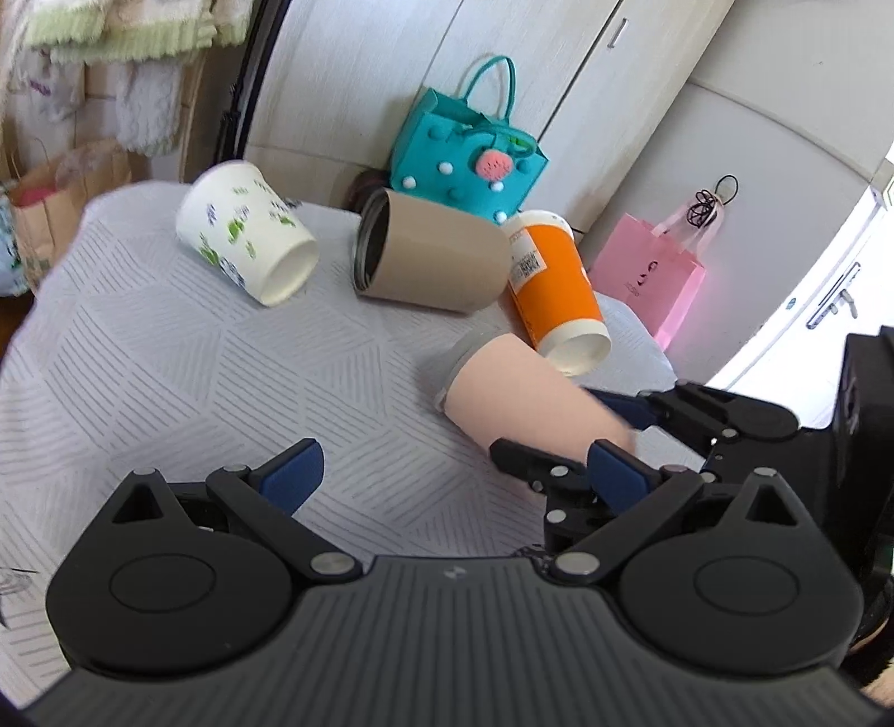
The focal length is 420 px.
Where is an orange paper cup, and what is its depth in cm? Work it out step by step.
Position in the image: (554, 296)
Endpoints: (516, 306), (588, 280)
Size in the image = sqrt((588 - 516)^2 + (306 - 280)^2) = 77 px
Real size ≈ 6.4 cm
Depth = focal length * real size / size in the image = 420 * 6.4 / 77 = 34.9 cm
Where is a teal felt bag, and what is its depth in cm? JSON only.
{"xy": [457, 157], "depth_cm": 76.1}
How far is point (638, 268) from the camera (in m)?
0.986
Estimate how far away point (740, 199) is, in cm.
79.4
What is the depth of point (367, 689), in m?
0.035
